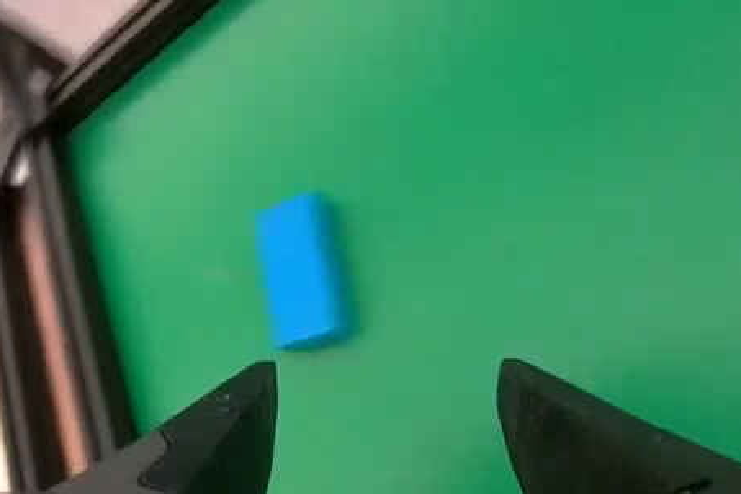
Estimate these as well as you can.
**In this image, is the blue block narrower than 50 mm? (yes/no)**
yes

**What's the span of the blue block along its longest direction (mm)?**
63

**Estimate how far from the lens the blue block is. Give it in mm.**
217

